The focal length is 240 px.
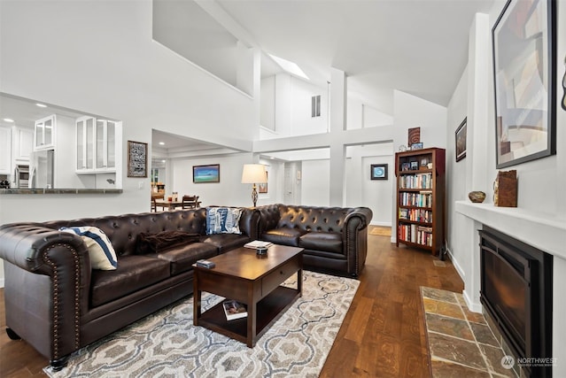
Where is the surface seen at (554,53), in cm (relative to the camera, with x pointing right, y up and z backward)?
(126, 63, -111)

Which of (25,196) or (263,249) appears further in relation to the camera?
(25,196)

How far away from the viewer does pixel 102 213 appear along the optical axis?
3308 mm

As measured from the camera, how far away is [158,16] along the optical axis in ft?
15.8

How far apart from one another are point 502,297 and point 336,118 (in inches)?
169

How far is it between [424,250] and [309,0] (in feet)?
14.0

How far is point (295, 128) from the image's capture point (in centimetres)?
801

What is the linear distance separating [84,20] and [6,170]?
3096mm

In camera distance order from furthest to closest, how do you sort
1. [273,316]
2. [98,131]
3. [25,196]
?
[98,131], [25,196], [273,316]

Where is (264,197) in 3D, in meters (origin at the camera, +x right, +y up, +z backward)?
(-0.63, -0.31, -8.28)

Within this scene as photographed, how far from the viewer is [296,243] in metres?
3.22

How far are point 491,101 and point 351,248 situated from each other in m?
1.95

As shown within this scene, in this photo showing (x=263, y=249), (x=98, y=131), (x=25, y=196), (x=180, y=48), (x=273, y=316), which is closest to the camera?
(x=273, y=316)

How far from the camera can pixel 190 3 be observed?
472 centimetres

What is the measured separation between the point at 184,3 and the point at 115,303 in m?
5.37

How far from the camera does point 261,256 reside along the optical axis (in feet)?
7.04

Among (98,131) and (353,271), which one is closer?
(353,271)

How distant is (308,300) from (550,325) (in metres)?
1.62

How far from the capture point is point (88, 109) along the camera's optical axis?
3.07 m

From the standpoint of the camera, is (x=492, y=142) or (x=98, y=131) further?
(x=98, y=131)

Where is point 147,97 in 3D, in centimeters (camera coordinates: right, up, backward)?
(-213, 143, -378)

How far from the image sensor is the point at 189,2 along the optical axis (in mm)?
4670

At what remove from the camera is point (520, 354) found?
128cm
